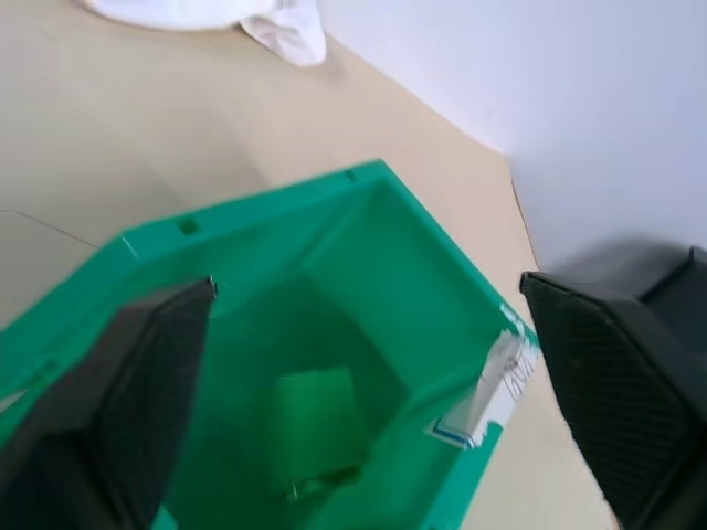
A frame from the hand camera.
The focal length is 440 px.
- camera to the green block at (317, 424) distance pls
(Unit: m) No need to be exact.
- It's roughly 0.19 metres from the lens.
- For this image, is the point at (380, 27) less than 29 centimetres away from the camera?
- No.
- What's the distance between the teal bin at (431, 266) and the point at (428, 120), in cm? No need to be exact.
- I get 38 centimetres.
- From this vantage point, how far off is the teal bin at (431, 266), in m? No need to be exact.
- It's roughly 0.24 metres from the lens.
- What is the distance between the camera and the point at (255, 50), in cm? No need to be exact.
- About 41 centimetres.
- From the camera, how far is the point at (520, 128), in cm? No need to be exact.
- 62 centimetres, roughly.
